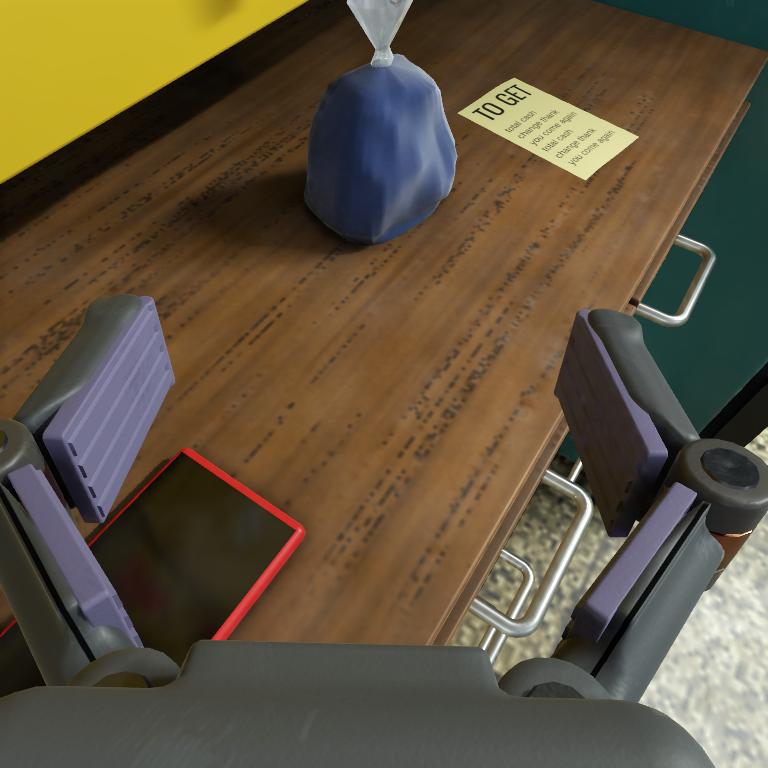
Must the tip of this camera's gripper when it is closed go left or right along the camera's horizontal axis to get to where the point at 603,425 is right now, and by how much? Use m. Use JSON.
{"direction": "right", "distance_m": 0.047}

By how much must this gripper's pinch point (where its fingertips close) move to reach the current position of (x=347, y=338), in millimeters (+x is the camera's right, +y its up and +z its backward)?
(-15, 15, -170)

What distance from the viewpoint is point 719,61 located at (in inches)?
18.77

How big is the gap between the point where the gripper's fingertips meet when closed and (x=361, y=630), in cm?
13.7

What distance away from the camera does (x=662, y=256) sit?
38.5 cm

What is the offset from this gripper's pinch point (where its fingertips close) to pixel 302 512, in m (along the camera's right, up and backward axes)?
(-0.031, -0.064, -0.115)

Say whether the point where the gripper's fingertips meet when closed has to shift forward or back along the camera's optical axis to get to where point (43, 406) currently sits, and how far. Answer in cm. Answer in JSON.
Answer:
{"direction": "back", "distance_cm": 3.7}

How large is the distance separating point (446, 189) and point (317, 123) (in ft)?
0.282

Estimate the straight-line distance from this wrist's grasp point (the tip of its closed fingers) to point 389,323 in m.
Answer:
0.178

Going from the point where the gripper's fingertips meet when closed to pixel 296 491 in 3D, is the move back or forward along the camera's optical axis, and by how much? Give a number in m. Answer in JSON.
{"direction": "forward", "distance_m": 0.121}

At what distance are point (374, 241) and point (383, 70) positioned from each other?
3.51 inches

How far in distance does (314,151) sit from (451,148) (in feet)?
0.267

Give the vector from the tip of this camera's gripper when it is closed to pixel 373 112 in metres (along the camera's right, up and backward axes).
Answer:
(-0.001, 0.126, -0.151)

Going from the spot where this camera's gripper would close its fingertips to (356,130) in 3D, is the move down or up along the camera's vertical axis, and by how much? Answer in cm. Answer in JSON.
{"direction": "up", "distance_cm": 11.8}

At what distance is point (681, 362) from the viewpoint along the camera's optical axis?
895mm

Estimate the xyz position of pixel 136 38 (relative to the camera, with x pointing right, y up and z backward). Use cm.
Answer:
(-8.5, 11.9, -20.0)

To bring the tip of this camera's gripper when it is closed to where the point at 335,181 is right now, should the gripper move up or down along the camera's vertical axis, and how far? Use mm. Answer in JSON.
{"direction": "up", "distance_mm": 99}

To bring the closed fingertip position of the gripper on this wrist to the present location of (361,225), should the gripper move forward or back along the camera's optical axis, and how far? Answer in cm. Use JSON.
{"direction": "forward", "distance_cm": 19.0}

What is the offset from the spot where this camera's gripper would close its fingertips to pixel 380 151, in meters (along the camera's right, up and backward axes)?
(0.003, 0.110, -0.161)

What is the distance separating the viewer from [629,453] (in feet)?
0.333
